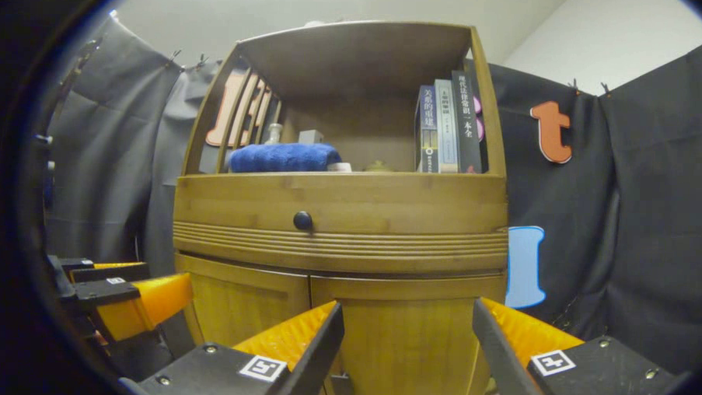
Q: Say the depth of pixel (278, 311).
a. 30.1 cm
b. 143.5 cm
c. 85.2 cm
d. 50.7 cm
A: a.
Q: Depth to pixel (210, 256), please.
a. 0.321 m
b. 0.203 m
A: a.
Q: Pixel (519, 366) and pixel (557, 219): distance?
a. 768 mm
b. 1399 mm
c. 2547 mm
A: a.
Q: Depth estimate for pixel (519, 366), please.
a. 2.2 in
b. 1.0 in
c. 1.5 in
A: a.
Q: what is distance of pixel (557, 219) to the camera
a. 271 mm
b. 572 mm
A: b.
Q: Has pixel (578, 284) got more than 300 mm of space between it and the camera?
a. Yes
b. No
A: a.
